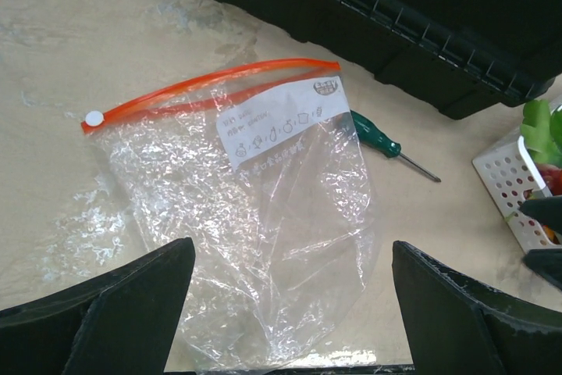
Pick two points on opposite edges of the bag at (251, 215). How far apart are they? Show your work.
True span ≈ 29.9 cm
Opposite edges: (203, 76), (300, 353)
Span in pixels = √((300 − 203)² + (353 − 76)²) = 293 px
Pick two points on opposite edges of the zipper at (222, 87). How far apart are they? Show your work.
True span ≈ 25.6 cm
Opposite edges: (81, 123), (328, 61)
Span in pixels = √((328 − 81)² + (123 − 61)²) = 255 px
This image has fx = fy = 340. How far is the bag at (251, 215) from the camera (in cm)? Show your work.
Distance = focal length × true span / span in pixels = 340 × 29.9 / 293 = 34.7 cm
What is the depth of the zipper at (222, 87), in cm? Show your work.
Distance = focal length × true span / span in pixels = 340 × 25.6 / 255 = 34.1 cm
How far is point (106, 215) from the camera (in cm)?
30.6
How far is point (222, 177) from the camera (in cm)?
34.8
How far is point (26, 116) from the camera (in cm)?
29.9
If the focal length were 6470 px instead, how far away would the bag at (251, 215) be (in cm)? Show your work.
Distance = focal length × true span / span in pixels = 6470 × 29.9 / 293 = 660.2 cm
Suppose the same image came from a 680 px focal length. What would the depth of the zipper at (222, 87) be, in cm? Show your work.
Distance = focal length × true span / span in pixels = 680 × 25.6 / 255 = 68.3 cm
